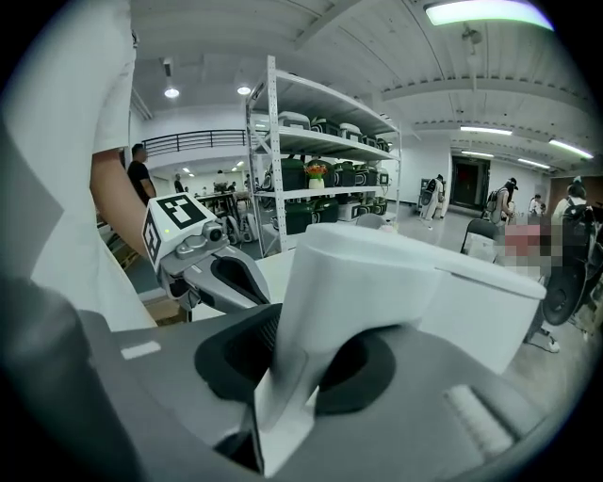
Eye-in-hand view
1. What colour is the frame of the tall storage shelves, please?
White or light grey
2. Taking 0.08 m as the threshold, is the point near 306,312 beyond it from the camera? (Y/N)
N.
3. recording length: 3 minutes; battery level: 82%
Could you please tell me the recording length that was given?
3 minutes
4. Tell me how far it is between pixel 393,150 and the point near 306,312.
6.36 m.
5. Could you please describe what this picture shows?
A fisheye view from a gripper shows a pale object in the foreground, another gripper with a black-and-white marker, and a large room with storage shelves and several people.
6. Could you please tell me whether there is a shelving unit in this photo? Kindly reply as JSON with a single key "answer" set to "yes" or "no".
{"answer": "yes"}
